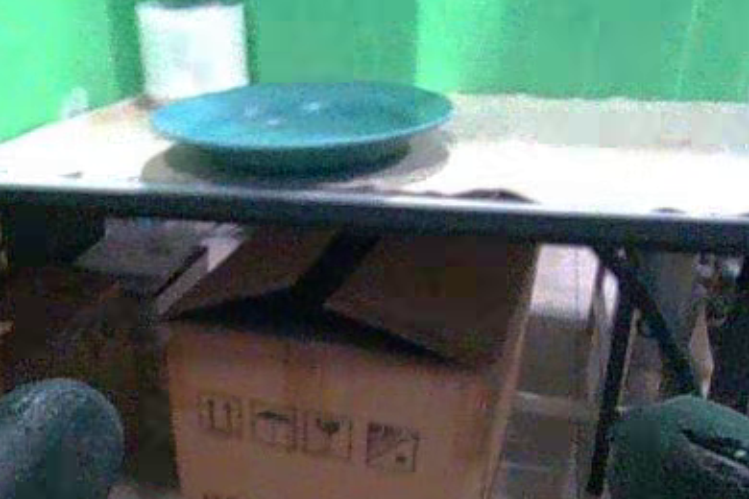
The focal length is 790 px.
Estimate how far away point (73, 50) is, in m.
0.720
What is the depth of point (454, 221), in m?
0.500
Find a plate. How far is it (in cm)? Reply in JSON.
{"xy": [302, 118], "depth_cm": 68.0}
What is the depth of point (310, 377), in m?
0.741
